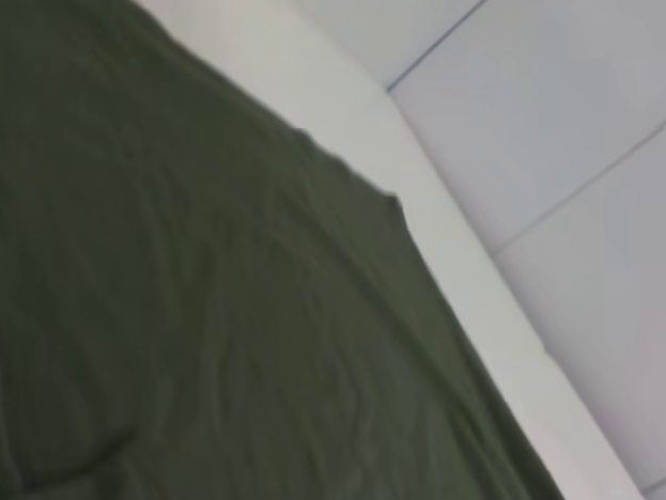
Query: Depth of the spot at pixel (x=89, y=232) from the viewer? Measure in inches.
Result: The spot at pixel (x=89, y=232) sits about 11.9 in away.
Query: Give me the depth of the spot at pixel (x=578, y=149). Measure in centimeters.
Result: It's 100.5 cm away.
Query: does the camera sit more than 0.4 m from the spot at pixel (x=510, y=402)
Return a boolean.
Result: True
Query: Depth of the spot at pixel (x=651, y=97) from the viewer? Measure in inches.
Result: It's roughly 37.7 in from the lens.
